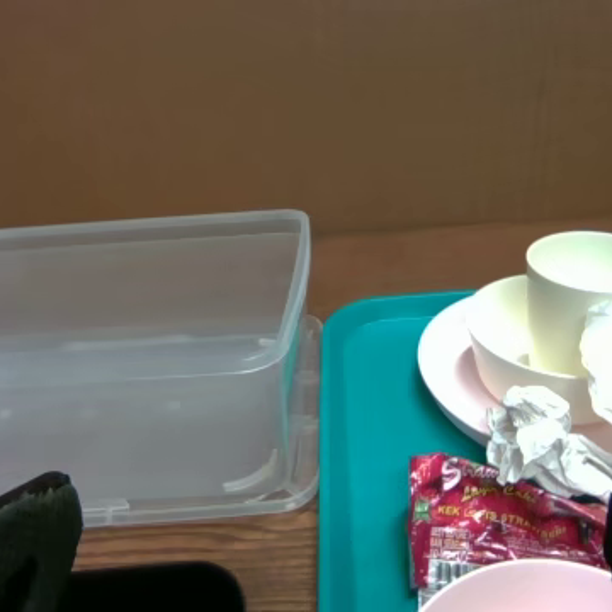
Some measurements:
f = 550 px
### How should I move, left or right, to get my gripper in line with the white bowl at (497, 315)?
Right

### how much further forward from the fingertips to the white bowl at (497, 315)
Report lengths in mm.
About 259 millimetres

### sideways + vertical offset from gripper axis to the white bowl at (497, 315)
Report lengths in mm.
Right 102 millimetres, down 95 millimetres

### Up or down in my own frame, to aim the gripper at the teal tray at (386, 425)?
Down

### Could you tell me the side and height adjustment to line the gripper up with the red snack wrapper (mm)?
Right 62 millimetres, down 122 millimetres

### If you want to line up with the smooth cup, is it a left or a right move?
Right

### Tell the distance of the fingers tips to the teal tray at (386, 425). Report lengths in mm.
About 252 millimetres

